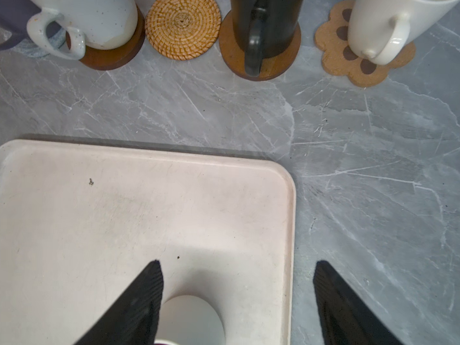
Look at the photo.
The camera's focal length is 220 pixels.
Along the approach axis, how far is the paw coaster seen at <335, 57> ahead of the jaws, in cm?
24.2 cm.
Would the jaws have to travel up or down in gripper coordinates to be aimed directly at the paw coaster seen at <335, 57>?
Up.
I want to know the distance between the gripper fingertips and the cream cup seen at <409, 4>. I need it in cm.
23.7 cm.
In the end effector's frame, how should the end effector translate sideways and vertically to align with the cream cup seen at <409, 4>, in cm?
Right by 14.1 cm, then up by 10.9 cm.
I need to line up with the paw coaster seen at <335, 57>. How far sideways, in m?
Right by 0.119 m.
